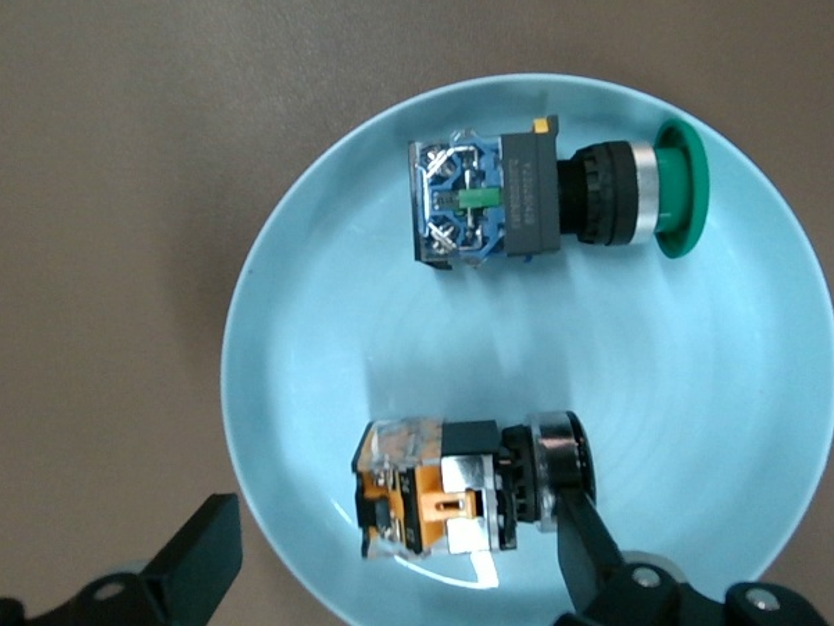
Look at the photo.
Find: distance between gripper tips and the pale blue plate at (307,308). A rough figure will do. Reply in plain English. Answer: It measures 7 centimetres.
to point at the green-capped switch at (543,204) how must the gripper move in left right and up down
A rough figure will do. Reply in plain English. Answer: About 4 centimetres to the right and 9 centimetres up.
Determine whether the orange switch at (460,496) is within 4 centimetres of the end-effector fingertips. True or false? Answer: true
